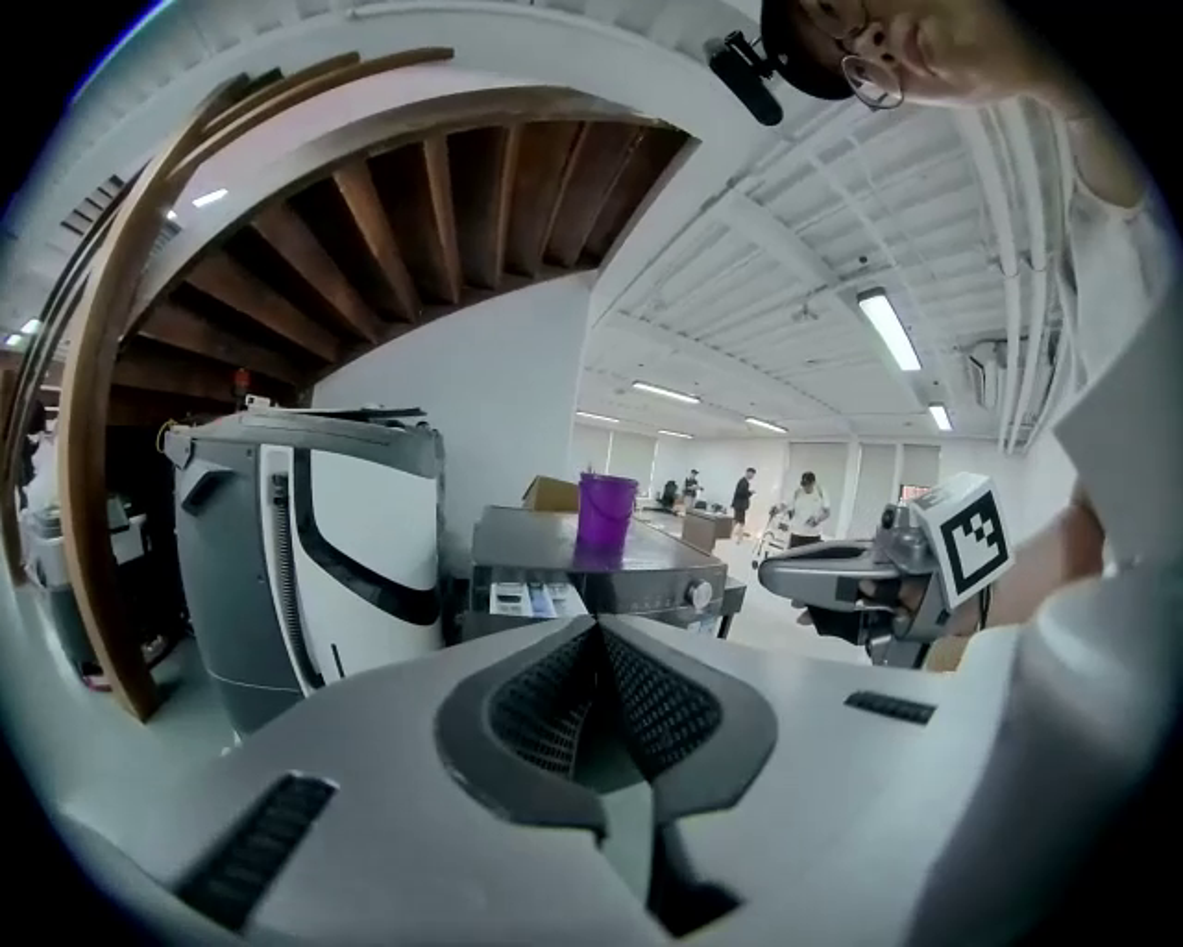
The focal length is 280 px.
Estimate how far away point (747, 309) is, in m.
2.082
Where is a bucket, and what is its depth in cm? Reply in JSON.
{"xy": [605, 498], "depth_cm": 69.6}
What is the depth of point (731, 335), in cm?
259.7
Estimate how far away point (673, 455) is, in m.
5.931
